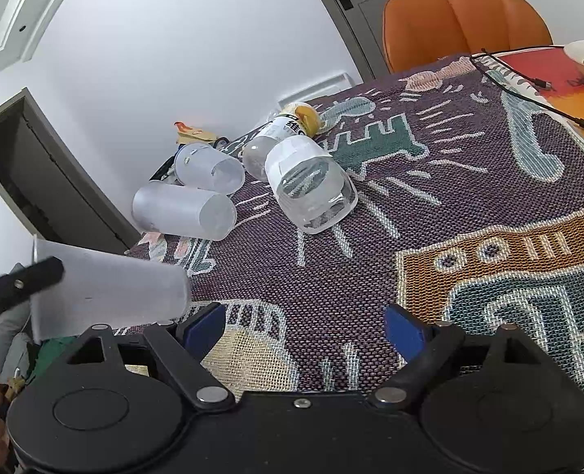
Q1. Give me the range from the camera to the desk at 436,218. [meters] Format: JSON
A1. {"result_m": 0.202}

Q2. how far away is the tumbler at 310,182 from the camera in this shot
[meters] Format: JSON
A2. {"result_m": 0.242}

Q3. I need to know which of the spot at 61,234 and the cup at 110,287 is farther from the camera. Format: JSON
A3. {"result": "spot at 61,234"}

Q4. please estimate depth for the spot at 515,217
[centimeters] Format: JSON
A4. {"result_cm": 16.2}

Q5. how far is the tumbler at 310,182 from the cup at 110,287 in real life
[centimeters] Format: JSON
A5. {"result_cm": 17.5}

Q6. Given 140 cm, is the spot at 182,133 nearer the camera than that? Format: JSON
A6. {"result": false}

